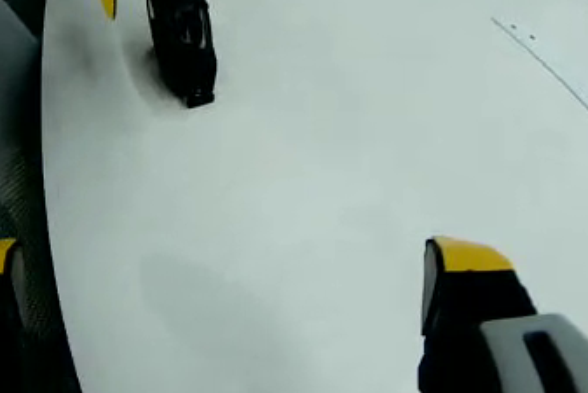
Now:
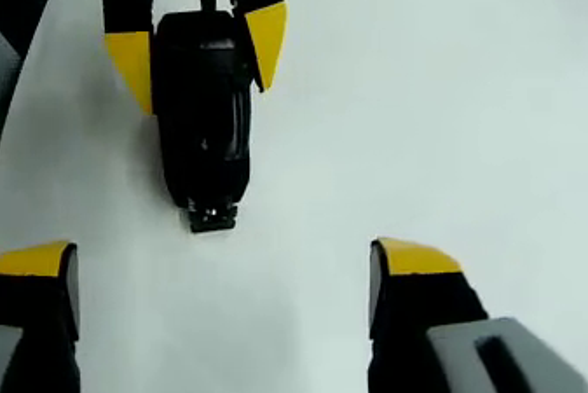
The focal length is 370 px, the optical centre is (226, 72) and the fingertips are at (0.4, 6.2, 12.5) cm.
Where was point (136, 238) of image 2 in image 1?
[148, 125]
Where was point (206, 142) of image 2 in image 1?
[188, 36]
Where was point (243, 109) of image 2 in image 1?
[207, 20]
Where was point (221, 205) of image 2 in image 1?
[202, 86]
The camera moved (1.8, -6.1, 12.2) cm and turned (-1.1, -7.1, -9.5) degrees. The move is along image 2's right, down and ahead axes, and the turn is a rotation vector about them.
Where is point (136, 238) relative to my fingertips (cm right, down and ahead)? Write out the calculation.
Same point in image 1: (148, 125)
Lens distortion: too large to triangulate
Depth by eye ~ 17.7 cm
Right of the camera ~ -4.7 cm
Down from the camera ~ 8.7 cm
Offset = (right, down, depth) - fingertips = (-4.7, 8.7, 17.7) - (0.4, 6.2, 12.5) = (-5.1, 2.5, 5.2) cm
Would closing now pinch that exact spot? no
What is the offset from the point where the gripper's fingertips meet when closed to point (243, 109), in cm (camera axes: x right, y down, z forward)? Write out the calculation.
Same point in image 1: (207, 20)
Lens distortion: small
Without the rotation = (207, 20) rotated by (1.1, 7.1, 9.5) degrees = (262, 14)
Disparity in y = 14 - 109 = -95 px
Pixels from centre = 14 - 72 = -58 px
Depth = (focal length * move down - pixels from centre * move ahead) / disparity = (370 * (-6.1) - (-58) * 12.2) / (-95) = (-2257 - (-707.6)) / (-95) = -1549.4 / (-95) = 16.3 cm
Right of the camera = (x - centre x) * depth / focal length = (243 - 226) * 16.3 / 370 = 0.7 cm
Down from the camera = (y - centre y) * depth / focal length = (109 - 72) * 16.3 / 370 = 1.6 cm
Offset = (right, down, depth) - fingertips = (0.7, 1.6, 16.3) - (0.4, 6.2, 12.5) = (0.3, -4.6, 3.8) cm
Would closing now pinch that exact spot? no
